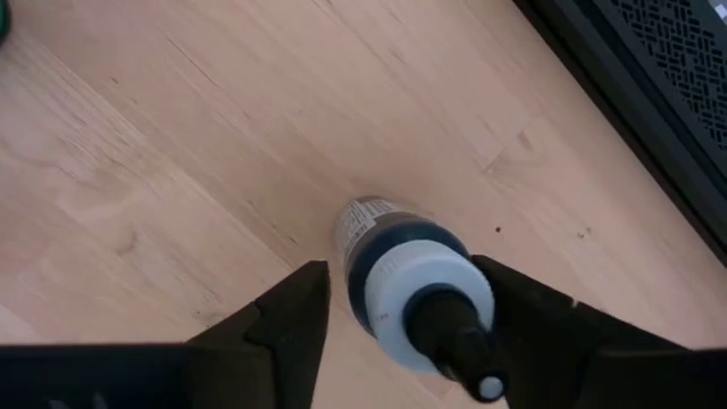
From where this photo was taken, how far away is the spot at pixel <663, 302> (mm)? ~188 millimetres
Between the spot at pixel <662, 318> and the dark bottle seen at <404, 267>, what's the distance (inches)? ~7.6 inches
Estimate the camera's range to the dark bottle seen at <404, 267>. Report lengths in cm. ~7.4 centimetres
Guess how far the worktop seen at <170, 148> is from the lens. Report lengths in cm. ~15.4 centimetres
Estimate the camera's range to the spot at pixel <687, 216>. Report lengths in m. ~0.182 metres
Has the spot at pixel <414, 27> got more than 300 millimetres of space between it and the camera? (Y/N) N
